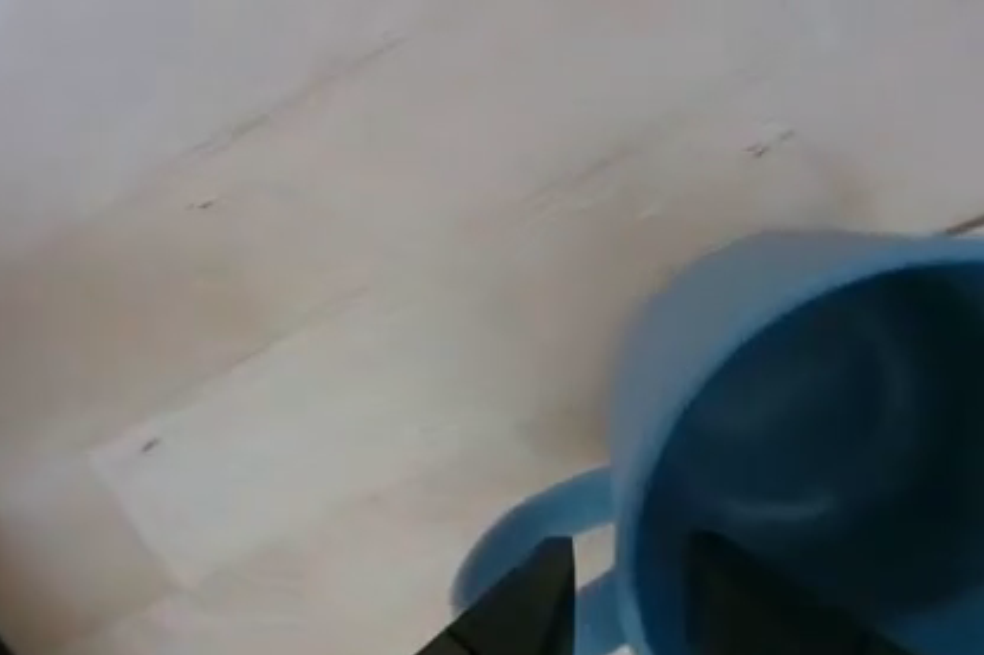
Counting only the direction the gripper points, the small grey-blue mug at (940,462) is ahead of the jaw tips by 0.06 metres.
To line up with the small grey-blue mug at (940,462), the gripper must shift right.
